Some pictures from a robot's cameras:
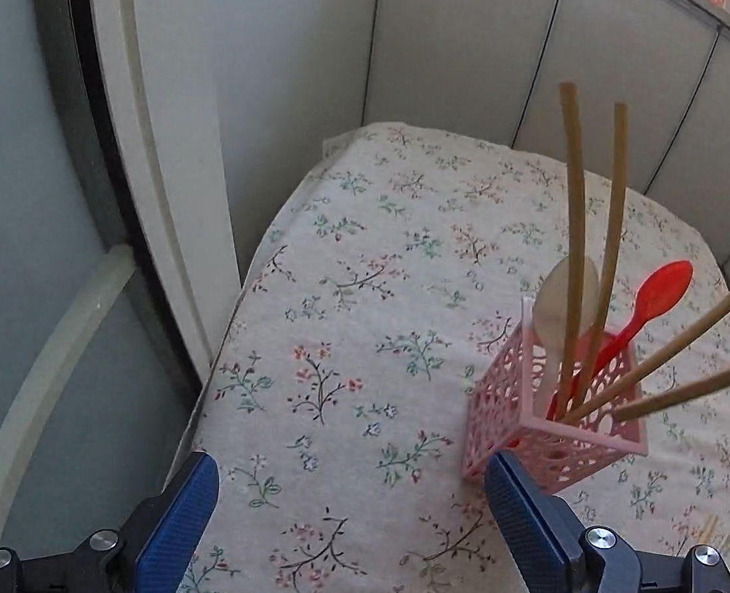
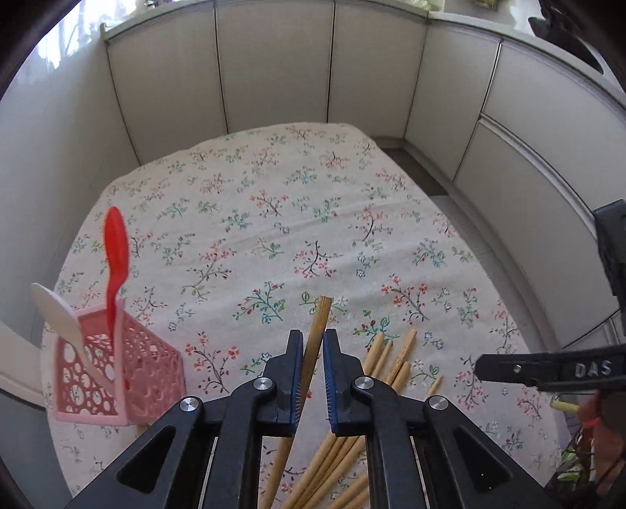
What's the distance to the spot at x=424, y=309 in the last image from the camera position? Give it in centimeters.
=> 23.3 cm
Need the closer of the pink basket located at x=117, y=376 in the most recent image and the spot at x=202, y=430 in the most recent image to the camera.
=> the spot at x=202, y=430 in the most recent image
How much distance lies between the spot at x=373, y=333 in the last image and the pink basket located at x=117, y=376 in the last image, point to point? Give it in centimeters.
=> 20.8 cm
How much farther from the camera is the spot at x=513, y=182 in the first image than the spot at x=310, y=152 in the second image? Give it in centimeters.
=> 10.4 cm
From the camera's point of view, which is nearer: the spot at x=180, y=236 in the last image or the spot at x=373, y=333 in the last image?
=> the spot at x=373, y=333 in the last image
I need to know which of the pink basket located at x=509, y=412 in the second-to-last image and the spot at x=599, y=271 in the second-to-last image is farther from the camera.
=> the spot at x=599, y=271 in the second-to-last image
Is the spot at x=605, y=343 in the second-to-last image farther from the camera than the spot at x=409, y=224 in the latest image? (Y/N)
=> N
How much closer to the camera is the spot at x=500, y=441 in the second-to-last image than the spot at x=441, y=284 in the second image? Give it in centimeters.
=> 6.3 cm
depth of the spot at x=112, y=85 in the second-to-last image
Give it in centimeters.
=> 11.2 cm
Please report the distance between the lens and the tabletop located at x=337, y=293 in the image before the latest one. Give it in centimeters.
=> 33.1 cm
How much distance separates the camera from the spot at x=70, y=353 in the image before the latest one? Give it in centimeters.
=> 13.5 cm
